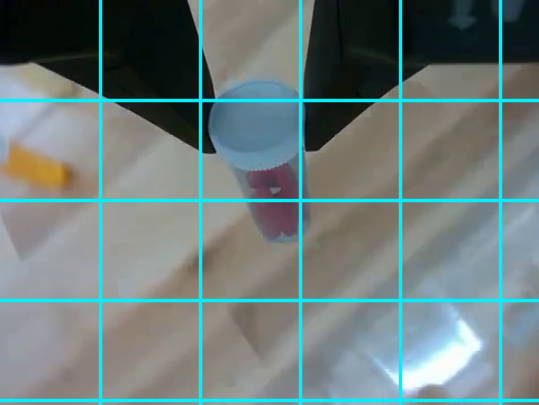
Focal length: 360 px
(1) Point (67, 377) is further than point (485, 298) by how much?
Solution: 6.7cm.
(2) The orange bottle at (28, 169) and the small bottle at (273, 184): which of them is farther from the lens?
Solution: The orange bottle.
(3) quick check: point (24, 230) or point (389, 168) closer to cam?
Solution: Point (389, 168).
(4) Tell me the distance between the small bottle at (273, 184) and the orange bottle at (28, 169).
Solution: 23.3cm.
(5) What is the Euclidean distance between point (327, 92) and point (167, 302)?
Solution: 21.7cm.
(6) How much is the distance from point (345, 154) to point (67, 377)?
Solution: 24.4cm.
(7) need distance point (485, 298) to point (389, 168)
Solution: 9.3cm.
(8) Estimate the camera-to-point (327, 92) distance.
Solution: 6.9cm.
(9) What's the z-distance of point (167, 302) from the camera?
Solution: 25.1cm.
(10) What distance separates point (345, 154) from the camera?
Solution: 23.5cm.
